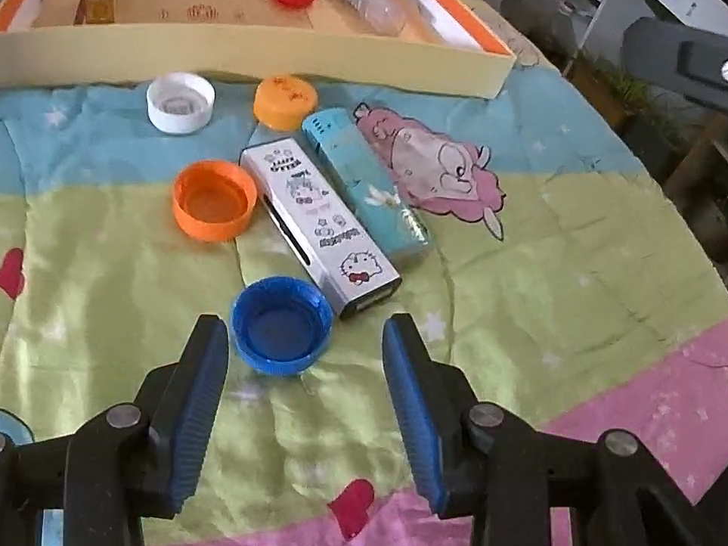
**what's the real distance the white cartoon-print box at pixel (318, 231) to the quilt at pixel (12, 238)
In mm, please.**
111 mm.

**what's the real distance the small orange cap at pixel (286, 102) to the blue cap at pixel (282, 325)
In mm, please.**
106 mm.

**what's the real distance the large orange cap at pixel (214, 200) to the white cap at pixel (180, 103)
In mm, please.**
61 mm.

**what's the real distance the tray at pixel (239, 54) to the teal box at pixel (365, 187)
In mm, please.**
91 mm.

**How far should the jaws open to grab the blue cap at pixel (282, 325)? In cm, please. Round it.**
3 cm.

